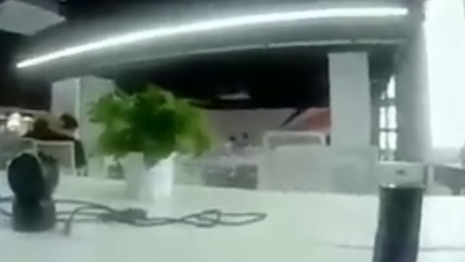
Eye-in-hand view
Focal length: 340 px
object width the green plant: 0.192 m.
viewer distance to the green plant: 0.886 m.
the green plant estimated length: 0.282 m.
